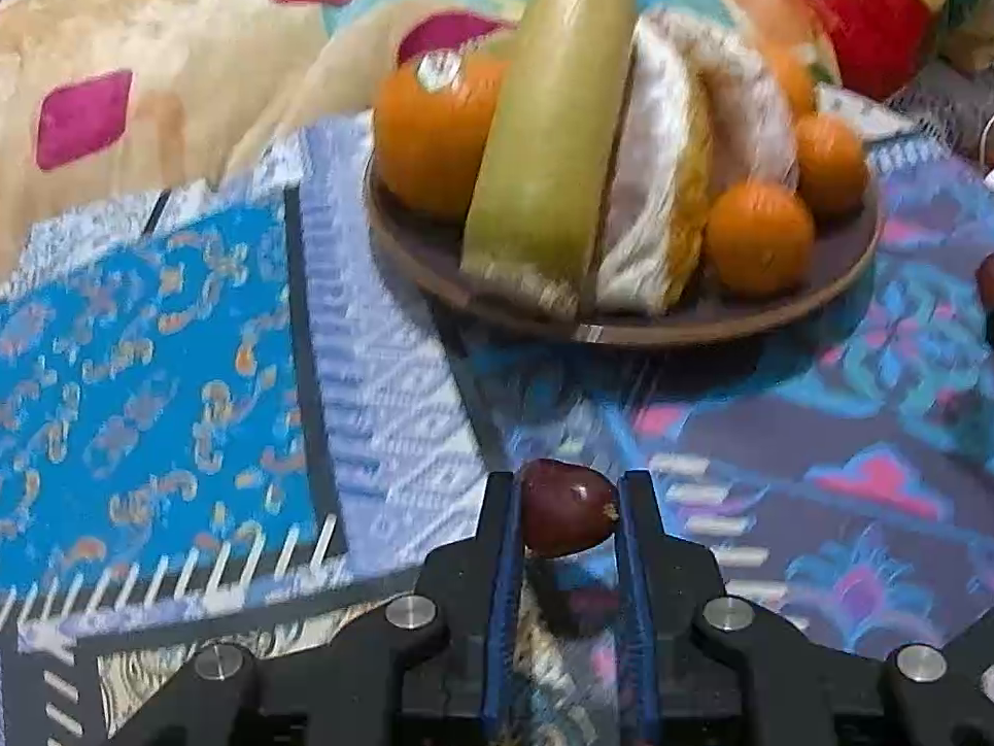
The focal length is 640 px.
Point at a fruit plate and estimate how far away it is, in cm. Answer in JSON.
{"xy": [424, 250], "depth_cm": 19.7}
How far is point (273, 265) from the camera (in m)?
0.218
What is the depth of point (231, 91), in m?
0.386
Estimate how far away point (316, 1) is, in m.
0.461
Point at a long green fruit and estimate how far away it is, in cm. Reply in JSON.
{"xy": [539, 195], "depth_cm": 15.4}
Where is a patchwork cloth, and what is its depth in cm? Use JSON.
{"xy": [149, 64], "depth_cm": 38.5}
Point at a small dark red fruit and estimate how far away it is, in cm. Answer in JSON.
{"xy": [568, 506], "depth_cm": 11.5}
